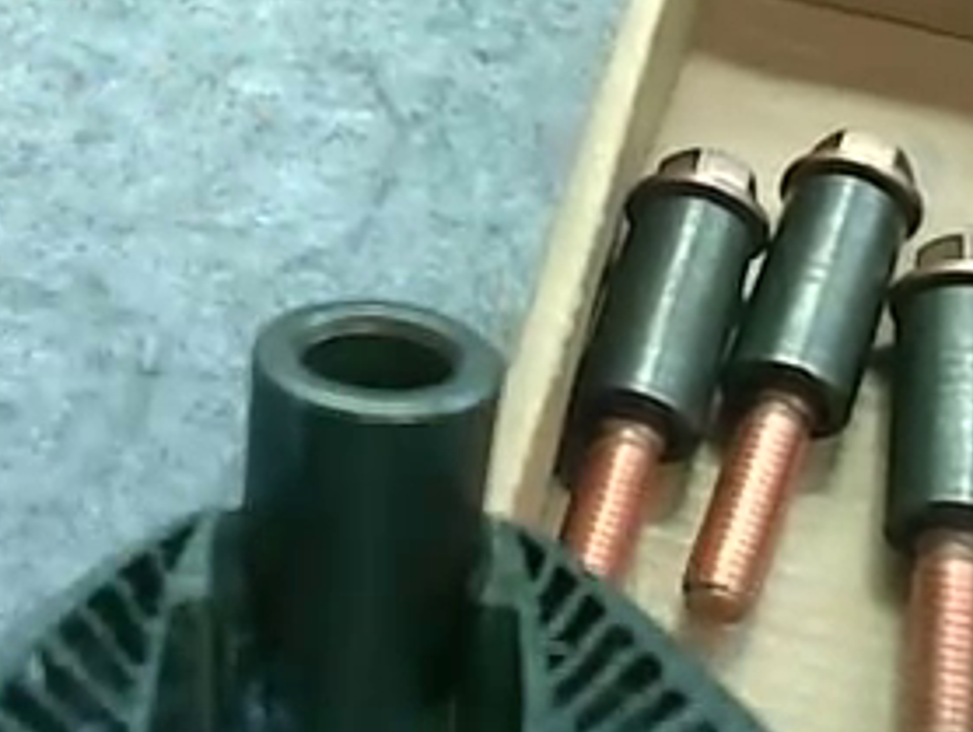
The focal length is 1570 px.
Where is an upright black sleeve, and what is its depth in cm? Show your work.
Position in the image: (365, 436)
Edges: (243, 542), (476, 566)
Span in the image = sqrt((476 - 243)^2 + (566 - 542)^2) = 234 px
Real span ≈ 1.7 cm
Distance from the camera = focal length * real span / span in the image = 1570 * 1.7 / 234 = 11.4 cm
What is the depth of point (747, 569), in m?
0.197
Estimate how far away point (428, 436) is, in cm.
11.1
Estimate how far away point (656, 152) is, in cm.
24.8
